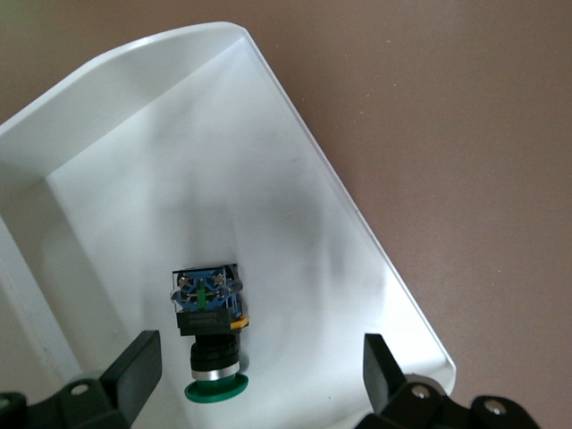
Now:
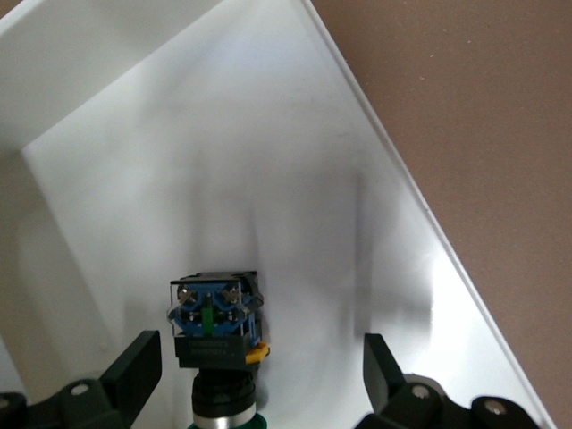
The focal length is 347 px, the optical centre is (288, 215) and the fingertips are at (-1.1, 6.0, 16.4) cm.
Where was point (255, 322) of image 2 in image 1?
[236, 301]
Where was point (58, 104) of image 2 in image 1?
[76, 142]
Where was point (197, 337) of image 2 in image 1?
[193, 311]
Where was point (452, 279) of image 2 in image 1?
[381, 264]
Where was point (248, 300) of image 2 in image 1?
[231, 284]
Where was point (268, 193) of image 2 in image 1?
[243, 204]
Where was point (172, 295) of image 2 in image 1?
[173, 281]
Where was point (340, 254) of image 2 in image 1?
[298, 248]
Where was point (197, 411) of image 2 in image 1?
[195, 368]
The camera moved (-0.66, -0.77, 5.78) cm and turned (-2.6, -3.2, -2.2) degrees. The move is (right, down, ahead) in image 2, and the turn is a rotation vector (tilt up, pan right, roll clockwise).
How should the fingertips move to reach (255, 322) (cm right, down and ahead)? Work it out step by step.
Same point in image 1: (236, 301)
Lens distortion: small
Without the rotation = (236, 301) rotated by (2.6, 3.2, 2.2) degrees = (253, 282)
Disparity in y = 282 - 322 = -40 px
Pixels from centre = 282 - 215 = 67 px
Depth = (focal length · move down - pixels from centre · move ahead) / disparity = (347 · (-0.77) - 67 · 5.78) / (-40) = (-267.19 - 387.26) / (-40) = -654.45 / (-40) = 16.4 cm
Right of the camera = (x - centre x) · depth / focal length = (255 - 288) · 16.4 / 347 = -1.6 cm
Down from the camera = (y - centre y) · depth / focal length = (322 - 215) · 16.4 / 347 = 5.1 cm
Offset = (right, down, depth) - fingertips = (-1.6, 5.1, 16.4) - (-1.1, 6.0, 16.4) = (-0.5, -0.9, 0.0) cm
Would closing now pinch that exact spot? yes
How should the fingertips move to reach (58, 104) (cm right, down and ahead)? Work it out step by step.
Same point in image 1: (76, 142)
Lens distortion: small
Without the rotation = (76, 142) rotated by (2.6, 3.2, 2.2) degrees = (103, 120)
Disparity in x = 103 - 58 = 45 px
Pixels from centre = 103 - 288 = -185 px
Depth = (focal length · move right - pixels from centre · move ahead) / disparity = (347 · (-0.66) - (-185) · 5.78) / 45 = (-229.02 - (-1069.3)) / 45 = 840.28 / 45 = 18.7 cm
Right of the camera ≈ -12.5 cm
Down from the camera ≈ -6.1 cm
Offset = (right, down, depth) - fingertips = (-12.5, -6.1, 18.7) - (-1.1, 6.0, 16.4) = (-11.4, -12.1, 2.3) cm
Would closing now pinch that exact spot? no
